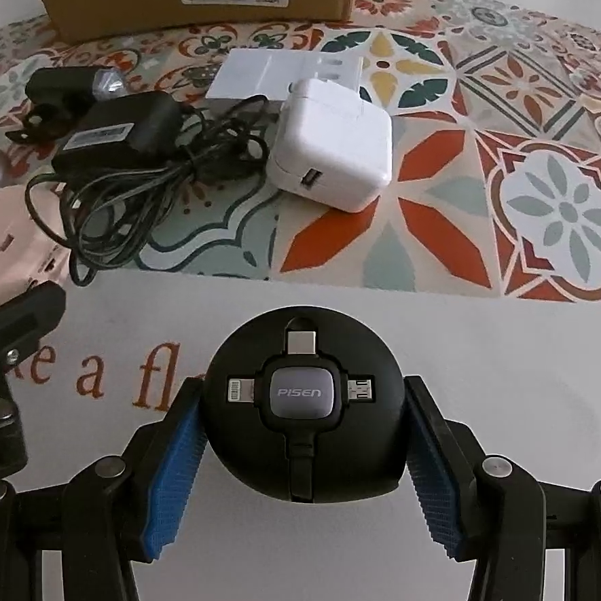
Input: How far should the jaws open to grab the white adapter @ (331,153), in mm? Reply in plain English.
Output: Approximately 46 mm.
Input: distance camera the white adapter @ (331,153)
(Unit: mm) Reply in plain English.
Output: Close to 146 mm.
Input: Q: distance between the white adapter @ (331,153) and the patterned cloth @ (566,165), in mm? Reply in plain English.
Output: Around 139 mm.
